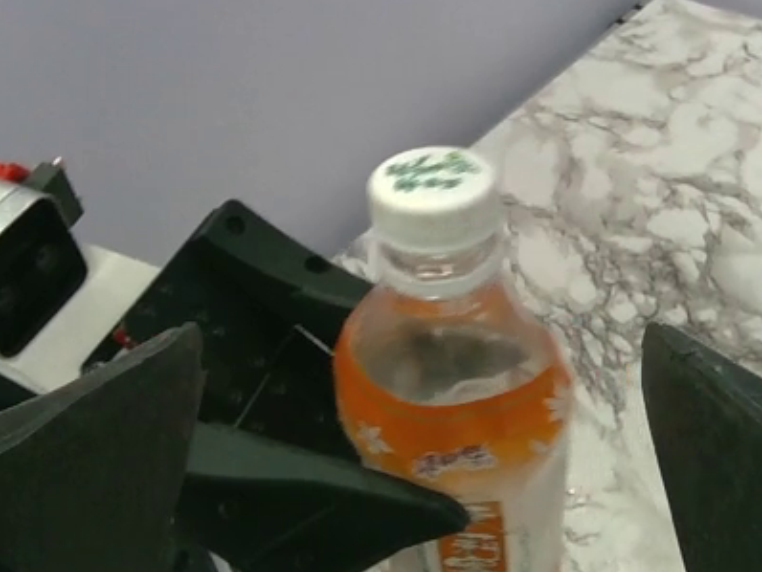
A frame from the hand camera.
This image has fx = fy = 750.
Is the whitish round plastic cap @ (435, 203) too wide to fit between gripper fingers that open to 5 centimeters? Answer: No
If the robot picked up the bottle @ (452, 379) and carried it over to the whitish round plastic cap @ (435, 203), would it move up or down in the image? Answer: Up
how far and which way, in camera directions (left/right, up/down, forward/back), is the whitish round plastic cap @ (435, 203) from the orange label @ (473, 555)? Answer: Left 1.0 centimeters, up 10.3 centimeters, back 6.9 centimeters
